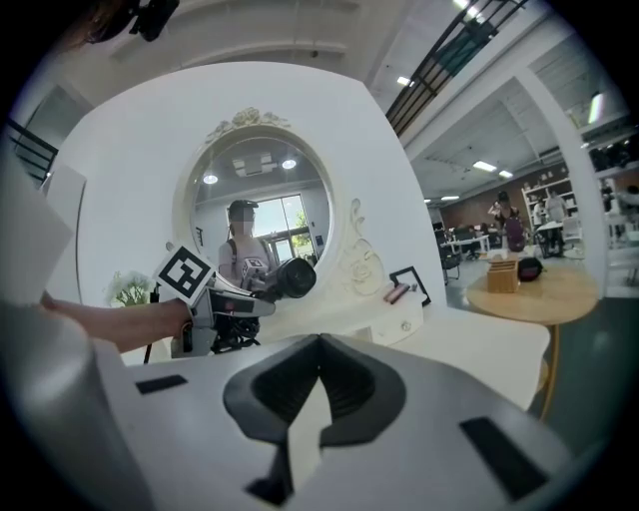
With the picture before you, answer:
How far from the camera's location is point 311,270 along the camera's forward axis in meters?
0.259

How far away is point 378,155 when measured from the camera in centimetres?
54.5

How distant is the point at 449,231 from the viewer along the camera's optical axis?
4356 mm

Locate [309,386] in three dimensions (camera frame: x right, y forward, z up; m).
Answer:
(-0.008, 0.086, -0.092)

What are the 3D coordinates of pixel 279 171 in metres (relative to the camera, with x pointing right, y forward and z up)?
(-0.147, 0.483, 0.301)

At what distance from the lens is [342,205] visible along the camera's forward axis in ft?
1.462

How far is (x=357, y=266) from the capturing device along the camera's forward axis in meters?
0.441

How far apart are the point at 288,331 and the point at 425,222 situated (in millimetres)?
682

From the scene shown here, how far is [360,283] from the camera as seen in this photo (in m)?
0.442

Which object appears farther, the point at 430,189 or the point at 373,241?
the point at 430,189

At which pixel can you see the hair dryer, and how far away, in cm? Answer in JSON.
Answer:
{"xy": [296, 276], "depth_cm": 24.4}

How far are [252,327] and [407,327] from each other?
1.175ft

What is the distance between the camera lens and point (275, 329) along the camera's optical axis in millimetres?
389

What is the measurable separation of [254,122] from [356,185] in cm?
43.7

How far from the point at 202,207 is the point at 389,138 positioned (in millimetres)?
848

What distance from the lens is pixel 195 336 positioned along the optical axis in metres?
0.162

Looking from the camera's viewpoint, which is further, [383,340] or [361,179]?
[361,179]

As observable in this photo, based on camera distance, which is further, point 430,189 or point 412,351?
point 430,189
